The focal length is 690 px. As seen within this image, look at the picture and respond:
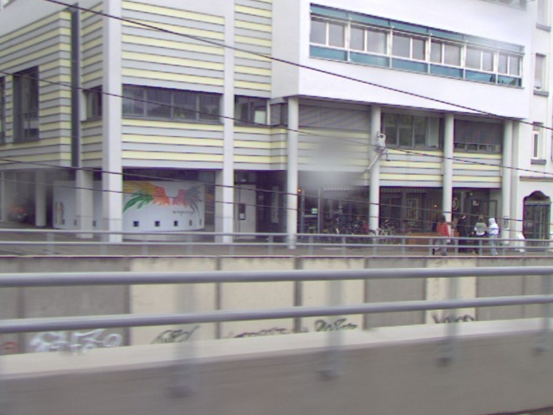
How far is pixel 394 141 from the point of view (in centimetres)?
3323

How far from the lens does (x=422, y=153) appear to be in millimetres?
34468

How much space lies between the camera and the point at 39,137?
1078 inches

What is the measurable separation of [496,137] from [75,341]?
3075cm

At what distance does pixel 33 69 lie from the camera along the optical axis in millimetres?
30481

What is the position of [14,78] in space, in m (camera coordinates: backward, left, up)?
(-29.56, 11.52, 5.44)

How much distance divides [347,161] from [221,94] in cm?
678

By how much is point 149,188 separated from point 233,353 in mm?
15709

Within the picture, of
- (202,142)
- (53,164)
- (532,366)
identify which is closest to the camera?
(532,366)

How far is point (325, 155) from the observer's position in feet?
99.9

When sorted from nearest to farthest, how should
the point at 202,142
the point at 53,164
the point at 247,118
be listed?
1. the point at 202,142
2. the point at 247,118
3. the point at 53,164

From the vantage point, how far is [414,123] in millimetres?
36125

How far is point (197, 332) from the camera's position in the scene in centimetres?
1330

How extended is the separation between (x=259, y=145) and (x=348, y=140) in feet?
14.7

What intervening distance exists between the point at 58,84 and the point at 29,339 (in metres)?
16.9

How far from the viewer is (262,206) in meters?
31.9

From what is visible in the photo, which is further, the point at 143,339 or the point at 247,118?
the point at 247,118

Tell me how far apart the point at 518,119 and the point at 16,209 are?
86.1ft

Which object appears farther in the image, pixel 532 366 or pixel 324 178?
pixel 324 178

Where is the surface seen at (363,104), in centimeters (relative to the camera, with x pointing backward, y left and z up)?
(-3175, -378, 441)

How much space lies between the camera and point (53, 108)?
2639cm

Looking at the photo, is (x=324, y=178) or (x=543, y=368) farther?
(x=324, y=178)

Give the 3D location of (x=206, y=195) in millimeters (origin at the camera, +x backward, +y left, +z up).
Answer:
(-33962, 3520, 553)
